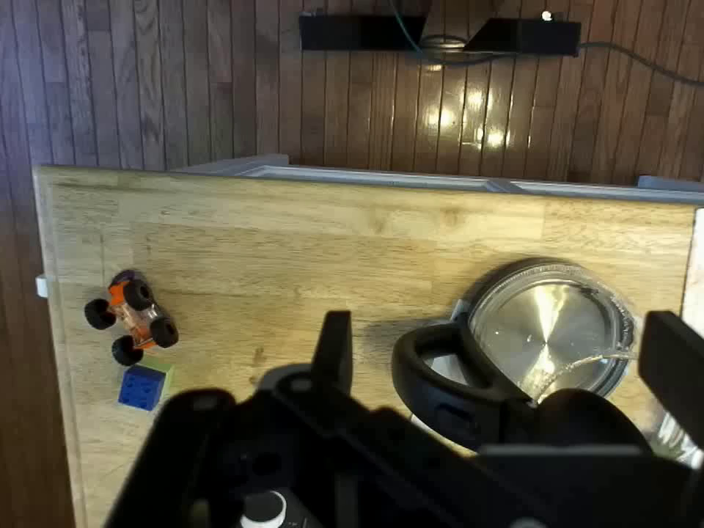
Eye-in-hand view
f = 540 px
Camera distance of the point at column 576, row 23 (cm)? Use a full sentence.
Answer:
From where the picture was taken, the point at column 576, row 23 is about 114.7 cm away.
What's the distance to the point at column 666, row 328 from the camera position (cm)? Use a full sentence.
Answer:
The camera sees the point at column 666, row 328 at a depth of 13.8 cm.
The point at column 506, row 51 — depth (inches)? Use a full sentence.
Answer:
Looking through the camera, the point at column 506, row 51 is about 45.7 in away.
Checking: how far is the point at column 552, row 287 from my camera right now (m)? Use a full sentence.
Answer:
From the lens, the point at column 552, row 287 is about 0.455 m away.
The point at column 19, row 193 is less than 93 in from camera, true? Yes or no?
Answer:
yes
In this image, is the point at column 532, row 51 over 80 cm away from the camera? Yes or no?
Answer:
yes
